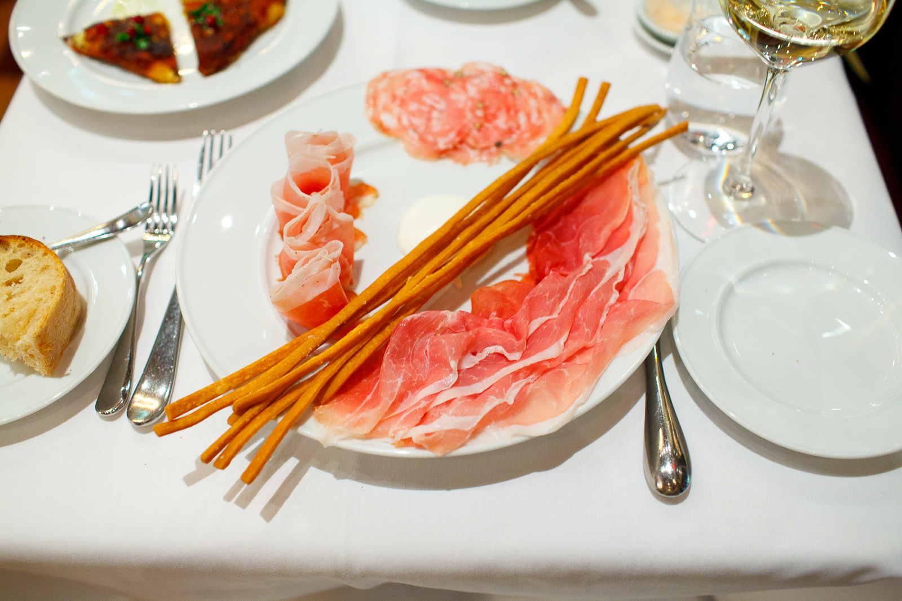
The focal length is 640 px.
[request] How far is the second fork @ (172, 319) from where the picture was taken? Give it in m.
[reply] 0.397
[request] Determine the distance from the second fork @ (172, 319) to the bundle of breadsticks @ (414, 284). Give it in m.
[reply] 0.155
[request] What distance separates the folded prosciutto slice @ (523, 330) from the camera? Give it in m.
[reply] 0.368
[request] From where the camera stands, is pixel (311, 304) or pixel (20, 156) closer?
[reply] pixel (311, 304)
[request] Find the distance between the bundle of breadsticks @ (414, 284) and the camera. Give it in m.
[reply] 0.375
[request] What distance separates pixel (146, 380) from the camera? Give it in m.
[reply] 0.372
